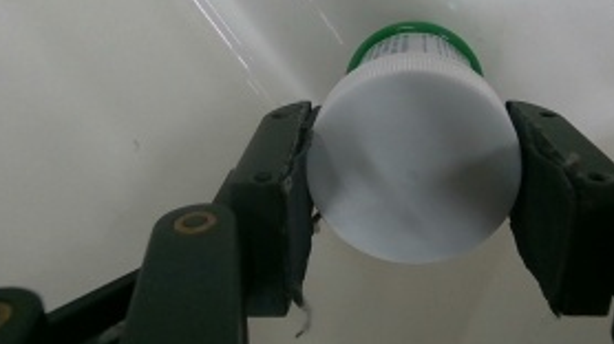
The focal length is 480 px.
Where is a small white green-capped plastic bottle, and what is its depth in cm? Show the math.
Pixel: (414, 155)
Opposite edges: (317, 202), (498, 97)
Span in pixels = sqrt((498 - 317)^2 + (202 - 97)^2) = 209 px
Real span ≈ 3.6 cm
Depth = focal length * real span / span in pixels = 480 * 3.6 / 209 = 8.3 cm
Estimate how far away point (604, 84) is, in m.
0.150
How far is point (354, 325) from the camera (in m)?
0.139
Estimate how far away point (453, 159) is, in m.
0.080
